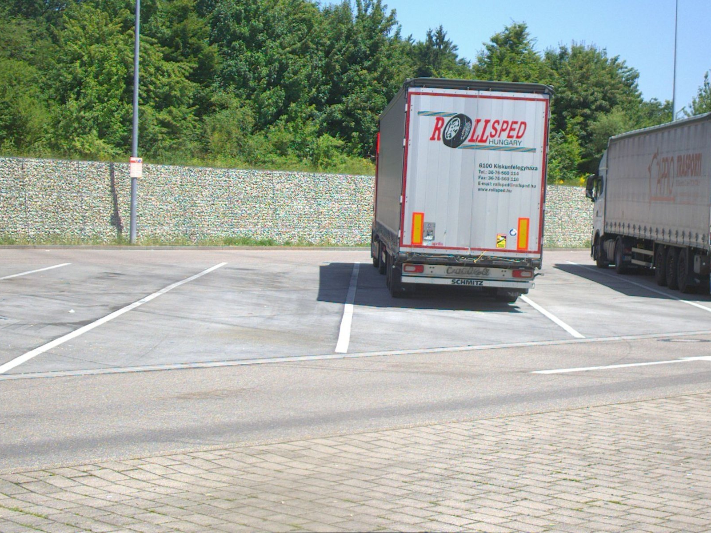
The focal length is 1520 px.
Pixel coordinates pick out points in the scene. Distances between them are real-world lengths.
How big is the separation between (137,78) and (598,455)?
4320 centimetres

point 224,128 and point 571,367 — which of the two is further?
point 224,128

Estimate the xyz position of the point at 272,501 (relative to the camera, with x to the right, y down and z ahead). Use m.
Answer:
(-0.42, 1.19, 7.75)

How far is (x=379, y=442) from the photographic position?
9.84m

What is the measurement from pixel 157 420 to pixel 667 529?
17.3 ft

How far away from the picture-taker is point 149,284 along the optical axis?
1176 inches

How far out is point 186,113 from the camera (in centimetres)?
5288

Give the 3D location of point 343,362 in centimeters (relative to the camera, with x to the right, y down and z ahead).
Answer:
(-14, 110, 1770)

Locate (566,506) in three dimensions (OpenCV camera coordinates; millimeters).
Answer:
(1099, 1243, 7916)

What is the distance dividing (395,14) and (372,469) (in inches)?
2125

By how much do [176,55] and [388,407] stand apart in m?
41.8

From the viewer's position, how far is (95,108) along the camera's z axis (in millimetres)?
51494

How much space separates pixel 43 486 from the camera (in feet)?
26.1

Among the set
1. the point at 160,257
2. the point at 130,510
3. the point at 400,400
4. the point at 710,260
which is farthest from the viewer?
the point at 160,257

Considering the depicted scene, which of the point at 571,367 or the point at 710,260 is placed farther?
the point at 710,260

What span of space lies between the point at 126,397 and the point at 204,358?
13.7ft

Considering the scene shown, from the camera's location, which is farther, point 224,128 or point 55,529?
point 224,128

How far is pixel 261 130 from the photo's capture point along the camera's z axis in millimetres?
55875

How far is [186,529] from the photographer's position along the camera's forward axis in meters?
7.09

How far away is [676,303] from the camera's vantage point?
101 ft

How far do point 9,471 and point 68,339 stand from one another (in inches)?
398

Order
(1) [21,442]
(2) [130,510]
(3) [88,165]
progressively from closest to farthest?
1. (2) [130,510]
2. (1) [21,442]
3. (3) [88,165]

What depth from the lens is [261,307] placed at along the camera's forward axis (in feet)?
83.4
